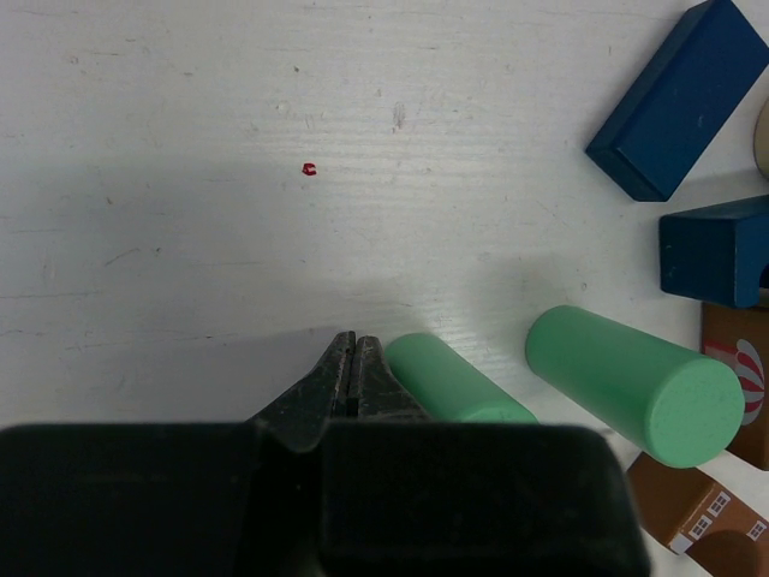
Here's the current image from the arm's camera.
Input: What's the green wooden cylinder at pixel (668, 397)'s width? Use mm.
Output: Approx. 28 millimeters
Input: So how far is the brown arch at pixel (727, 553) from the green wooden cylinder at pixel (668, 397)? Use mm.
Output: Approx. 126 millimeters
